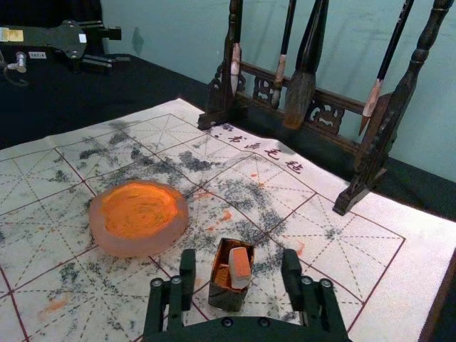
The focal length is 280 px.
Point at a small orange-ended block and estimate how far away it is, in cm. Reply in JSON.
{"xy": [239, 265], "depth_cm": 17.1}
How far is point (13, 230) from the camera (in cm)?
26.6
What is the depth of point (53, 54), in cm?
35.4
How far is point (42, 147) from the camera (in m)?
0.388
